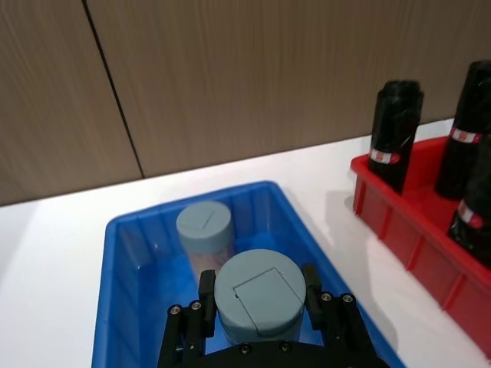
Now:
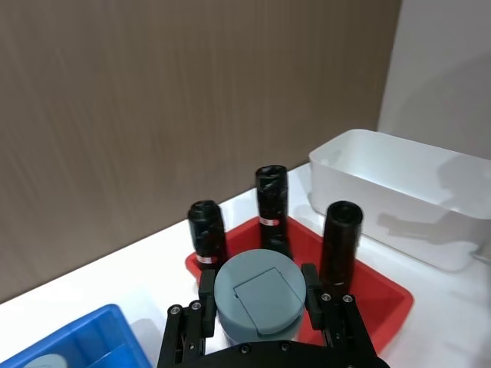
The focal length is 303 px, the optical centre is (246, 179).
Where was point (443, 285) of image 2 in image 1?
out of view
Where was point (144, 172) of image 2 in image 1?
[310, 72]
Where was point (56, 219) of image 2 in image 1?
[219, 102]
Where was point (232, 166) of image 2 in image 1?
hidden
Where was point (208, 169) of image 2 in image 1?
[377, 87]
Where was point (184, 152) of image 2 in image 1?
[357, 57]
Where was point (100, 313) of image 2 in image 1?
[258, 185]
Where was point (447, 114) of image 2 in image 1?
out of view
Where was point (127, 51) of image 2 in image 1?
out of view
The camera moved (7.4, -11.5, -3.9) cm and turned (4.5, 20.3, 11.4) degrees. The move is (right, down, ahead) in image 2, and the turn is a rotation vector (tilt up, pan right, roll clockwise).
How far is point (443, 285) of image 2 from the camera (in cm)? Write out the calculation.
In image 1: out of view, so can't triangulate
Depth by eye ~ 43.9 cm
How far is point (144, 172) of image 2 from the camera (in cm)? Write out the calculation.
In image 1: (310, 72)
Lens distortion: small
Without the rotation = (310, 72) rotated by (-4.5, -20.3, -11.4) degrees = (182, 99)
Shift in y = 99 - 172 = -73 px
Pixels from centre = 99 - 179 = -80 px
Depth = (focal length * move down - pixels from centre * move ahead) / shift = (303 * (-11.5) - (-80) * (-3.9)) / (-73) = (-3484.5 - 312) / (-73) = -3796.5 / (-73) = 52.0 cm
